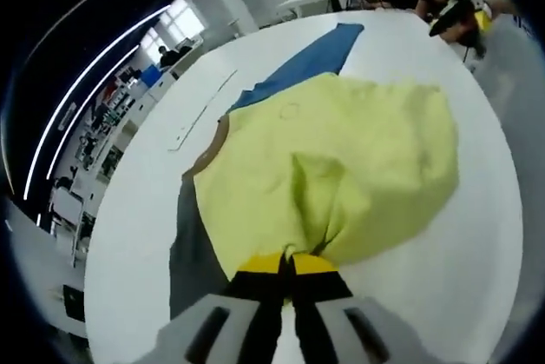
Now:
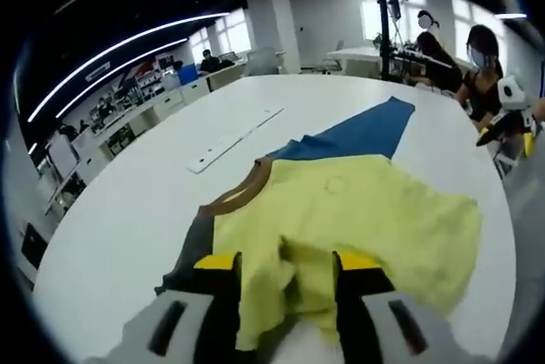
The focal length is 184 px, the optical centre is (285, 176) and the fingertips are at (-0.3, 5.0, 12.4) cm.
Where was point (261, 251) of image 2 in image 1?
[239, 188]
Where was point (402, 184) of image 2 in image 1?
[350, 89]
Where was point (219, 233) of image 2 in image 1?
[199, 187]
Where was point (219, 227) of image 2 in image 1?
[199, 182]
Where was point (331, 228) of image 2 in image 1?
[294, 146]
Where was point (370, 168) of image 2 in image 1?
[317, 86]
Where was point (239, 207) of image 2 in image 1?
[210, 161]
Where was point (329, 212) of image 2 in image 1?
[288, 134]
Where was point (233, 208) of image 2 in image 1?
[206, 164]
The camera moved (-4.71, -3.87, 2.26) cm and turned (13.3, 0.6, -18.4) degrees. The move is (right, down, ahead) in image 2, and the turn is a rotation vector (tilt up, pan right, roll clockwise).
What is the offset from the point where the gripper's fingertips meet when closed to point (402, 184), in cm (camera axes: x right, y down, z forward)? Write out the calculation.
Match in image 1: (350, 89)
Lens distortion: too large to triangulate
Depth ≈ 19.6 cm
Right of the camera ≈ 14.6 cm
Down from the camera ≈ 1.1 cm
Offset = (right, down, depth) − fingertips = (14.6, 1.1, 19.6) − (-0.3, 5.0, 12.4) = (14.9, -3.9, 7.2) cm
Between the fingers? no
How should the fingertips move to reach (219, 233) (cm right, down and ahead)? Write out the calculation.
Match in image 1: (199, 187)
Lens distortion: too large to triangulate
Depth ≈ 19.0 cm
Right of the camera ≈ -7.5 cm
Down from the camera ≈ 6.4 cm
Offset = (right, down, depth) − fingertips = (-7.5, 6.4, 19.0) − (-0.3, 5.0, 12.4) = (-7.2, 1.4, 6.6) cm
Between the fingers? no
